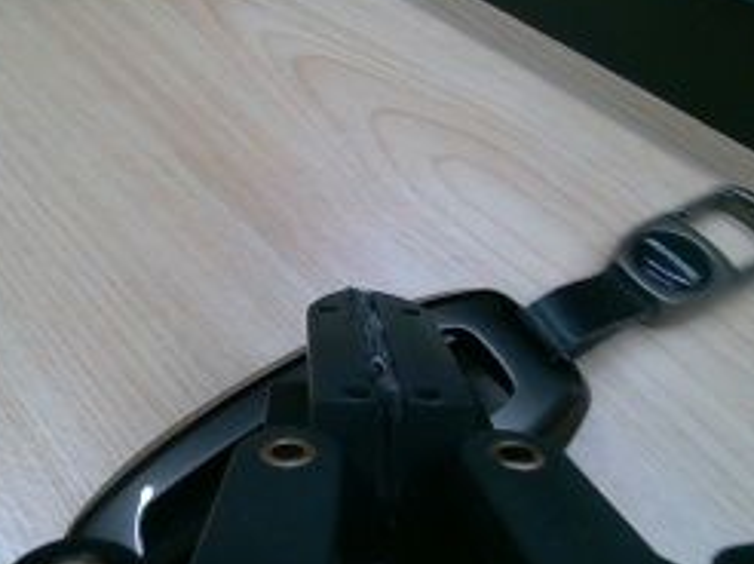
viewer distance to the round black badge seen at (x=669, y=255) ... 13 cm
